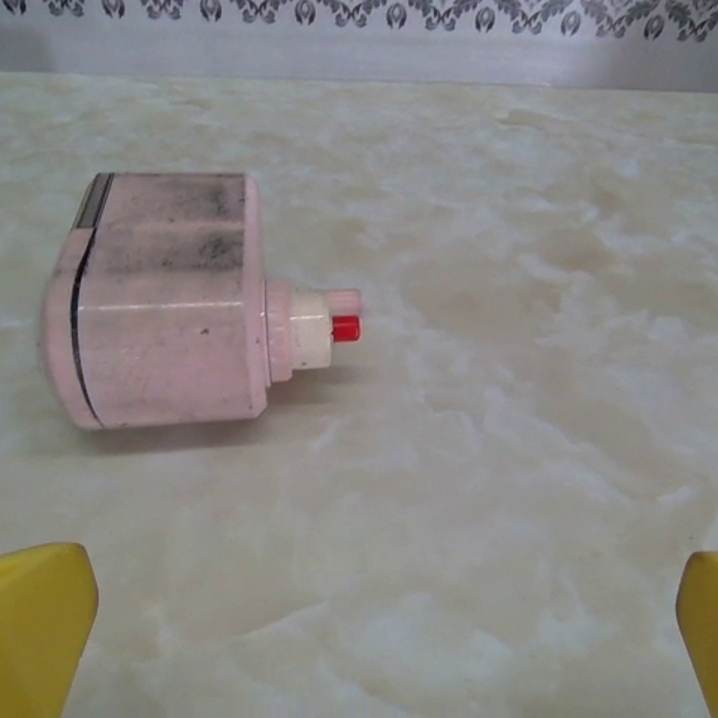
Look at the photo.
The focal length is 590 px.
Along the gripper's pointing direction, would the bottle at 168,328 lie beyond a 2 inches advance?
yes
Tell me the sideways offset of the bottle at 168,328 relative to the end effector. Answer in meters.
left by 0.061 meters
